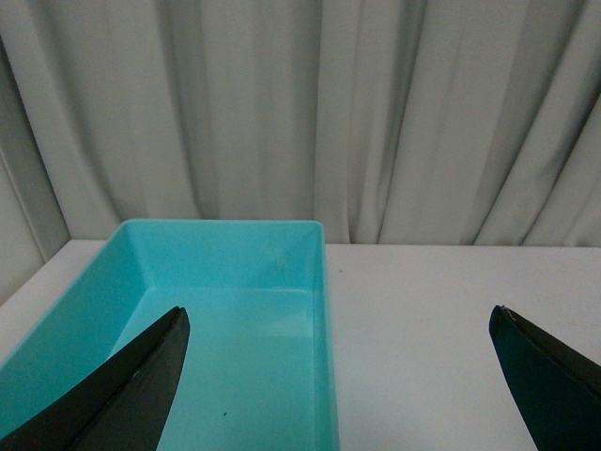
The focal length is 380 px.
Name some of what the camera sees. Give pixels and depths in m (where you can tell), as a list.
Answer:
- curtain (301, 114): 0.468 m
- table (452, 328)
- turquoise bin (225, 254)

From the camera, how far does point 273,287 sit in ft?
1.591

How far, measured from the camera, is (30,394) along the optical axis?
29.3cm

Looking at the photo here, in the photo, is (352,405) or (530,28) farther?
(530,28)

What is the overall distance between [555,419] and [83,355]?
0.391 m

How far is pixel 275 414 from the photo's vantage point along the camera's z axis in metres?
0.341

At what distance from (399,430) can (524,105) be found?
414 millimetres

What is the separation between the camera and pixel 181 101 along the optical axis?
473 mm

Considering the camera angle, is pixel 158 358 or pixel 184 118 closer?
pixel 158 358

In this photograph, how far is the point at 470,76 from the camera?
43.1 cm

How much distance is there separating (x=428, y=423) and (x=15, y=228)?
1.787 feet

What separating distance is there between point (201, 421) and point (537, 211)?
1.756 ft

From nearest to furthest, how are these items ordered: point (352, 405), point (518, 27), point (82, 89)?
point (352, 405), point (518, 27), point (82, 89)

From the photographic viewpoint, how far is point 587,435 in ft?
0.236

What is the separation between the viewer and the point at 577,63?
0.422 metres

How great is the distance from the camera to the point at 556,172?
20.42 inches

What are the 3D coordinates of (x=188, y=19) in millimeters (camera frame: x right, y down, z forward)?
(-127, -241, 423)

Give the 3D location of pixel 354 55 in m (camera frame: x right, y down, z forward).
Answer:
(0.060, -0.194, 0.413)
